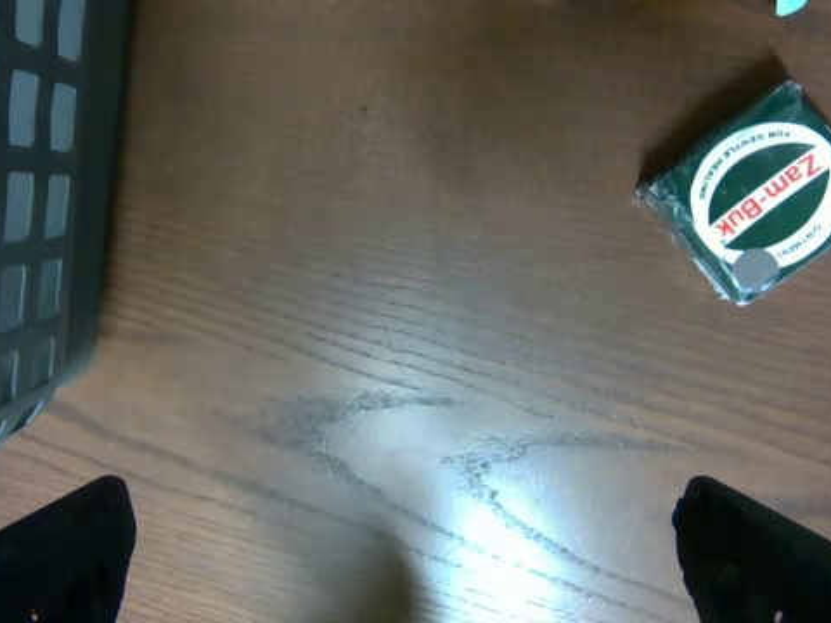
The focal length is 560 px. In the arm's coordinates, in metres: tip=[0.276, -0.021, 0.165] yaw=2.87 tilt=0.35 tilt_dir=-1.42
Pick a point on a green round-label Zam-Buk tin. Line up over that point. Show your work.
Green round-label Zam-Buk tin: at (769, 191)
Going straight down, the gripper lands at: (451, 332)
Error right in the picture: about 0.122 m
Error up in the picture: about 0.065 m
Picture right, in the arm's axes = (cos(yaw), sin(yaw)) = (cos(2.87), sin(2.87)) = (-0.963, 0.268)
Picture up, in the arm's axes = (-sin(yaw), cos(yaw)) = (-0.268, -0.963)
Move = error right * picture right + error up * picture up = 0.122 * (-0.963, 0.268) + 0.065 * (-0.268, -0.963) = (-0.135, -0.030) m
Goal = tip + move = (0.276, -0.021) + (-0.135, -0.030) = (0.141, -0.051) m
Distance to move = sqrt((-0.135)^2 + (-0.030)^2) = 0.138 m
Lined up to begin with (within 0.02 m)? 0.138 >= 0.02, so no
